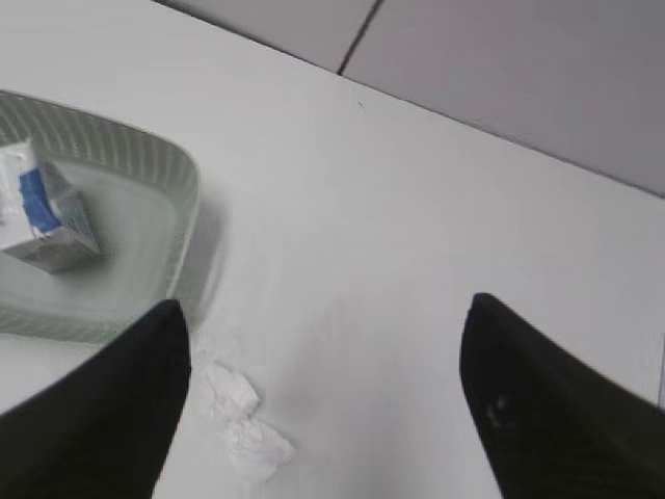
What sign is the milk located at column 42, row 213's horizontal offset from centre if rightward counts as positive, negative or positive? negative
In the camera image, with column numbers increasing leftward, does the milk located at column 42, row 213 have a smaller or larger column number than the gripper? larger
